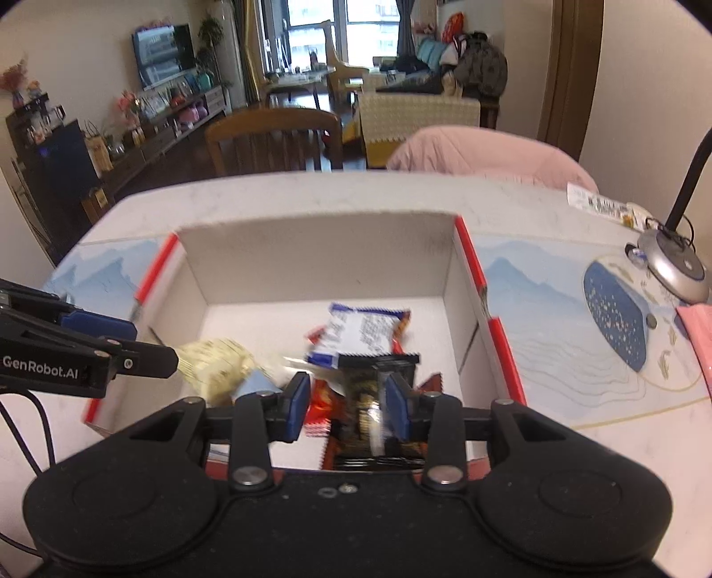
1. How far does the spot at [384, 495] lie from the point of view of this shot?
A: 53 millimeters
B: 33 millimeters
A
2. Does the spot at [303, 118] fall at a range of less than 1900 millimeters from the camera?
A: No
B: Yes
B
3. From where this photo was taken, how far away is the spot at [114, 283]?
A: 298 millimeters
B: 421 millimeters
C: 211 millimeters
B
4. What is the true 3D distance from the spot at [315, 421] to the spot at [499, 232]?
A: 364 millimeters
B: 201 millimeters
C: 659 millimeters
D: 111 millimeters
A
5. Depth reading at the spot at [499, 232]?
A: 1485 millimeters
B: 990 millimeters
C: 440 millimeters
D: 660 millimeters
C
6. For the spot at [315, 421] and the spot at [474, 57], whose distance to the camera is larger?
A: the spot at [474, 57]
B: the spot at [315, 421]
A
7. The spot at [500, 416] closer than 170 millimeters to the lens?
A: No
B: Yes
B
